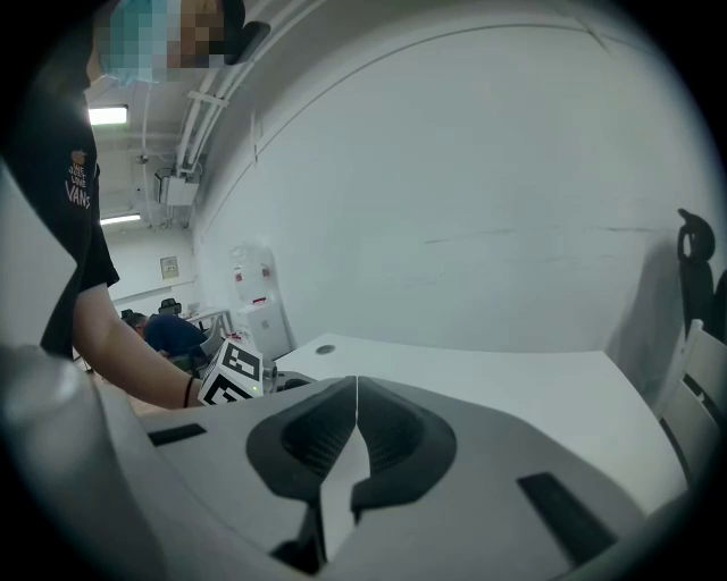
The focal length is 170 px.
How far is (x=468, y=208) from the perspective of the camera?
52.6cm

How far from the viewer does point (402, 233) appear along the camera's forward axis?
0.678 m

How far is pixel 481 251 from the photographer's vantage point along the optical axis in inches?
21.10

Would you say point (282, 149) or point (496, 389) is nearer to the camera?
point (496, 389)

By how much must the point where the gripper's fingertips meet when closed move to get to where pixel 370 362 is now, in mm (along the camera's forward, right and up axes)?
(342, 34, -142)

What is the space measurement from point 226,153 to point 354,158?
2.076 metres

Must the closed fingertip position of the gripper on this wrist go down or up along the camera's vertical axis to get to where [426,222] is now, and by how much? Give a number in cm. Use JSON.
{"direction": "up", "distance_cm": 31.9}

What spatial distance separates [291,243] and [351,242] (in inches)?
18.80

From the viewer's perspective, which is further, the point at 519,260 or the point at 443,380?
the point at 519,260

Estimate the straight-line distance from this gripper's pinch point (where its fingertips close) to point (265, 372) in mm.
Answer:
182

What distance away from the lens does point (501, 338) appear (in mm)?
544

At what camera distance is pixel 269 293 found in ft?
4.035

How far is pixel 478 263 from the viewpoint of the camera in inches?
21.60

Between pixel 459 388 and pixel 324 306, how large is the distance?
0.834 m

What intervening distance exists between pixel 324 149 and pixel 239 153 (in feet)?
4.439

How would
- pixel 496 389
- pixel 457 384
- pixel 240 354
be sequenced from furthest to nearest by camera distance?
1. pixel 457 384
2. pixel 496 389
3. pixel 240 354

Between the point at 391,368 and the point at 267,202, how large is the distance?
4.498ft

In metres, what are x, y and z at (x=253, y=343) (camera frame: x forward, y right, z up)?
(1.069, -0.754, -0.367)

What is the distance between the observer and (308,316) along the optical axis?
1.104 metres

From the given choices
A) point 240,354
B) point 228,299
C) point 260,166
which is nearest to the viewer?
point 240,354

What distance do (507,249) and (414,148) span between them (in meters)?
0.535

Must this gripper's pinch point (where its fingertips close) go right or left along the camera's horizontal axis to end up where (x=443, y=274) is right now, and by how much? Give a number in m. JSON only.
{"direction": "right", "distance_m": 0.326}

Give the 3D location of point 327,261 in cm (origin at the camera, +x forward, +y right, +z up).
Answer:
(91.8, -18.2, 16.2)

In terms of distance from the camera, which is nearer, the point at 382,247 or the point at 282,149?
the point at 382,247

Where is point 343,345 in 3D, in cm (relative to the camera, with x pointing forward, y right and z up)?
(56.7, -6.0, -18.5)

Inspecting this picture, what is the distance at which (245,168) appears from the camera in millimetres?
1235

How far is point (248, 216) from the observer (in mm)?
1310
